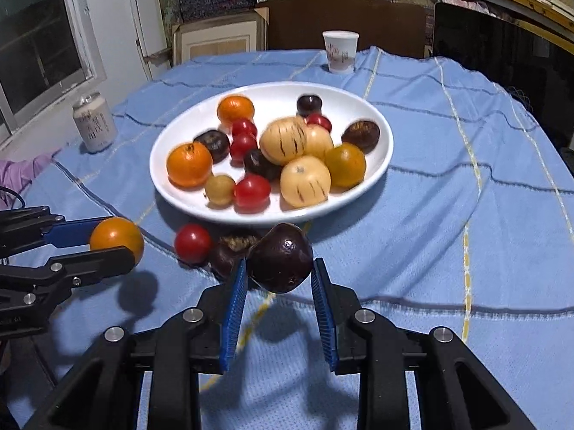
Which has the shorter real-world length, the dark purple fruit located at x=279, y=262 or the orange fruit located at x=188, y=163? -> dark purple fruit
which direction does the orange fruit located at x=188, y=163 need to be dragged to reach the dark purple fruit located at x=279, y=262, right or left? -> right
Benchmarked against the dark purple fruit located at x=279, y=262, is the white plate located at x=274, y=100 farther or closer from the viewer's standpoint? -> farther
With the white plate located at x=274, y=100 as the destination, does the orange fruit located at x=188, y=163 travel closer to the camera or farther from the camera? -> farther
